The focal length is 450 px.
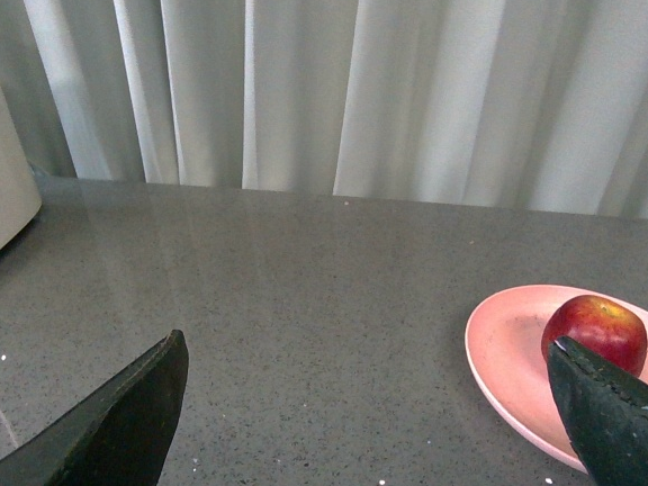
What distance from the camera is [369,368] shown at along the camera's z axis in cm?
41.4

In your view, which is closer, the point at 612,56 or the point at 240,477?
the point at 240,477

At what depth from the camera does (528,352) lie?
16.89 inches

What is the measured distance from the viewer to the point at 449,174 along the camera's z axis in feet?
2.297

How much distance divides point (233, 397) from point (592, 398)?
13.48 inches

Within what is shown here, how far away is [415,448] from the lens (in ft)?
1.124

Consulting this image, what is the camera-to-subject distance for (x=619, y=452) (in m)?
0.078

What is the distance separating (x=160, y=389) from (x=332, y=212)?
2.050ft

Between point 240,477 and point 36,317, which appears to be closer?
point 240,477

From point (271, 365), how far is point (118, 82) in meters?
0.560

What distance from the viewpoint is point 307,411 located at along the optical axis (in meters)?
0.372

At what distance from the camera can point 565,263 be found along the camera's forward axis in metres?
0.575

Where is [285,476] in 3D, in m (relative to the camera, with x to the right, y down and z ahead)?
(-0.028, 0.170, 0.321)

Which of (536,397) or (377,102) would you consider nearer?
(536,397)

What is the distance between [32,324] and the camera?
0.466 metres

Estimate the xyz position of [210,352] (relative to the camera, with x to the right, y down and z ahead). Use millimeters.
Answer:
(-109, 106, 430)

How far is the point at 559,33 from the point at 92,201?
735 millimetres

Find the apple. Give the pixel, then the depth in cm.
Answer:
(594,330), 36.6 cm
